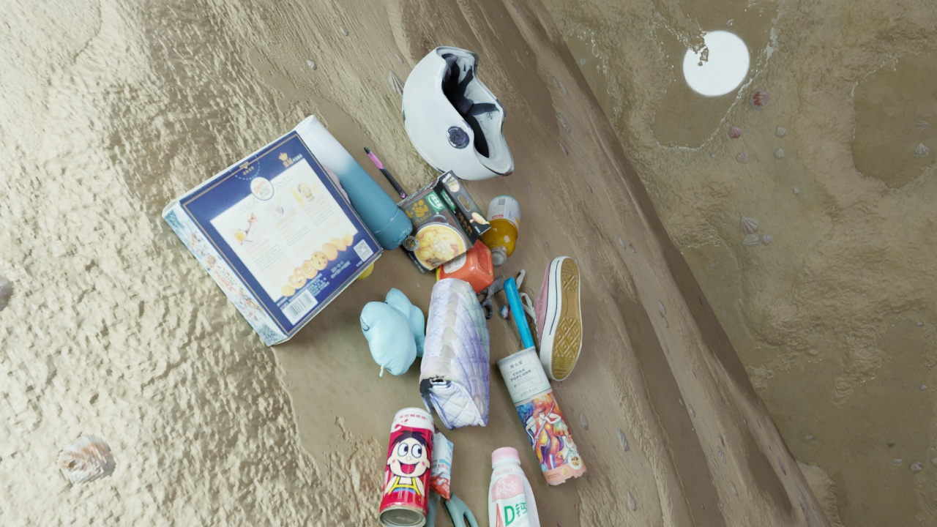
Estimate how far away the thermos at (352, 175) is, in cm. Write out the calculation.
Opposite edges: (308, 116), (402, 242)
Real size parallel to the image plane ≈ 22.2 cm
Size in the image = √((402 − 308)² + (242 − 116)²) = 157 px
Focal length ≈ 670 px
Depth = focal length × real size ÷ size in the image = 670 × 22.2 ÷ 157 = 94.7 cm
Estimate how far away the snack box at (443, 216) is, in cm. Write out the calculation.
Opposite edges: (401, 248), (472, 199)
Real size parallel to the image plane ≈ 13.3 cm
Size in the image = √((472 − 401)² + (248 − 199)²) = 86 px
Depth = focal length × real size ÷ size in the image = 670 × 13.3 ÷ 86 = 103.6 cm
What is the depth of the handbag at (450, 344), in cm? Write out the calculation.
Opposite edges: (457, 279), (453, 429)
Real size parallel to the image plane ≈ 21.2 cm
Size in the image = √((457 − 453)² + (429 − 279)²) = 150 px
Depth = focal length × real size ÷ size in the image = 670 × 21.2 ÷ 150 = 94.7 cm
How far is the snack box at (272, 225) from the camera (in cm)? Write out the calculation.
Opposite edges: (224, 169), (332, 300)
Real size parallel to the image plane ≈ 19.1 cm
Size in the image = √((332 − 224)² + (300 − 169)²) = 170 px
Depth = focal length × real size ÷ size in the image = 670 × 19.1 ÷ 170 = 75.3 cm
